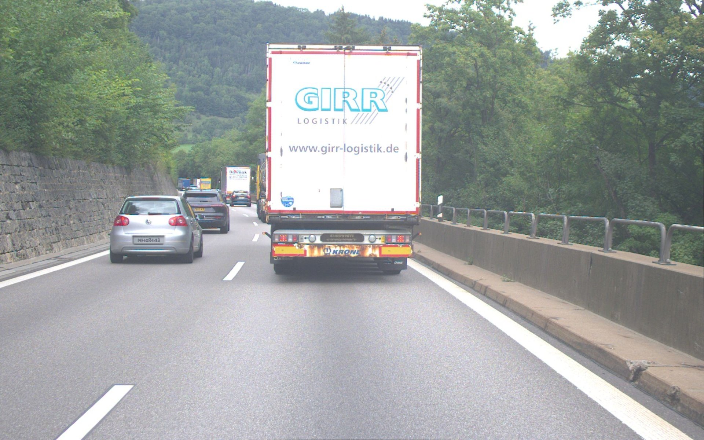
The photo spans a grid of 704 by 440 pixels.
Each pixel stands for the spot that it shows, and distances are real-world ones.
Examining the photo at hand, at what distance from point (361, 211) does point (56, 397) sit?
10970 millimetres

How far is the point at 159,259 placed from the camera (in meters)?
27.8

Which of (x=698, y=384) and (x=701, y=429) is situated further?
(x=698, y=384)

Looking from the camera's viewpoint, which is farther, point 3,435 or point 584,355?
point 584,355

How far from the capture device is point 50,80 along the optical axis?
2996cm

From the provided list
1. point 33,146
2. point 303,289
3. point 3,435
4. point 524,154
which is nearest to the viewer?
point 3,435

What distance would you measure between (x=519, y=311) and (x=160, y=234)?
11.0 meters

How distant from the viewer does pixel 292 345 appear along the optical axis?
1254 centimetres

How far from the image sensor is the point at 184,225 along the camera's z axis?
83.9 ft

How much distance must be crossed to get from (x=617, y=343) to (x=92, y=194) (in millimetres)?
25832

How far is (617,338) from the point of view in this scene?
40.0 ft

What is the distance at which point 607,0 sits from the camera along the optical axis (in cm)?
3511

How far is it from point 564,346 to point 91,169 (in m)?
26.6

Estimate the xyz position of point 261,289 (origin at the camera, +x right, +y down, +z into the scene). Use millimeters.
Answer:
(-1356, 1132, 19337)

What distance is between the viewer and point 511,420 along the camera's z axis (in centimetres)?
858

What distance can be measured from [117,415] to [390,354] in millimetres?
3894

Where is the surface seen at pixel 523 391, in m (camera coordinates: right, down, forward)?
(1.35, 1.36, 9.76)

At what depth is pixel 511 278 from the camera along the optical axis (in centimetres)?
2072

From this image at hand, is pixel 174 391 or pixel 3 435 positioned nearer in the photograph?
pixel 3 435

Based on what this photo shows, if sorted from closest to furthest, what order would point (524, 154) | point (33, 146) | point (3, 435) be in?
1. point (3, 435)
2. point (33, 146)
3. point (524, 154)

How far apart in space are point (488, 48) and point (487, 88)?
2.07m

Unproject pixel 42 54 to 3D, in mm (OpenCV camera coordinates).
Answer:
(-7161, -3736, 29315)

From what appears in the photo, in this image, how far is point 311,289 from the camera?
1952 centimetres
